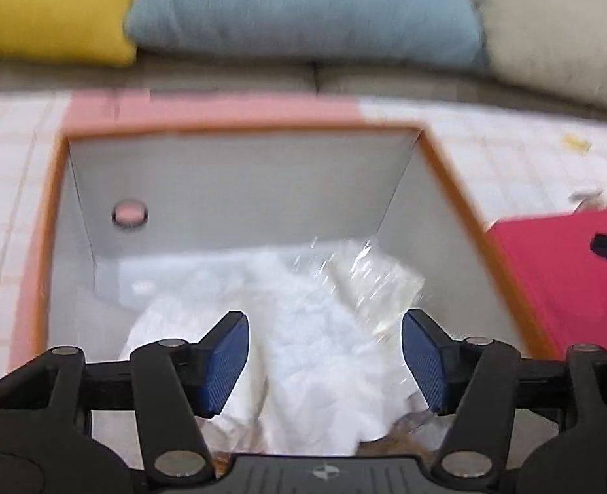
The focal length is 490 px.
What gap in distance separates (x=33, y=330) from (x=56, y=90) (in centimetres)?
37.1

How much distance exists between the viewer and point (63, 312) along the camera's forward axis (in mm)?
204

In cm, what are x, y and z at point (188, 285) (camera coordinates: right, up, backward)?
(-7.7, -2.7, -31.9)

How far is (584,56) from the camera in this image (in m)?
0.53

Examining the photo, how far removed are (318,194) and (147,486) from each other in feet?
0.88

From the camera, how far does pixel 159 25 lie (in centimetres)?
43.9

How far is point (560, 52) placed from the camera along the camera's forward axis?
1.708 ft

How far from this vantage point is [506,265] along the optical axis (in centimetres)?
22.5

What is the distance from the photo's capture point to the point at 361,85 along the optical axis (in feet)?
1.79

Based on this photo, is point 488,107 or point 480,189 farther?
point 488,107

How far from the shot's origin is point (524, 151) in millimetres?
490

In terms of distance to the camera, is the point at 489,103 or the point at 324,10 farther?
the point at 489,103

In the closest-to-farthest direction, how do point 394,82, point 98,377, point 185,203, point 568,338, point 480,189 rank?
point 98,377 < point 568,338 < point 185,203 < point 480,189 < point 394,82

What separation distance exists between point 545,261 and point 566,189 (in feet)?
0.96

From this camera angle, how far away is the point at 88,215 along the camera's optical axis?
27.6cm

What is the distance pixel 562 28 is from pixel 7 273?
676 millimetres

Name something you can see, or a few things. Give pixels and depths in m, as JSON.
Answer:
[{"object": "red sheet", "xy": [592, 292], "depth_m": 0.221}, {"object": "orange-rimmed white box", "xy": [421, 237], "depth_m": 0.302}]

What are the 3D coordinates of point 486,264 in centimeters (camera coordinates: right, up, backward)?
(9.4, -1.0, -23.9)
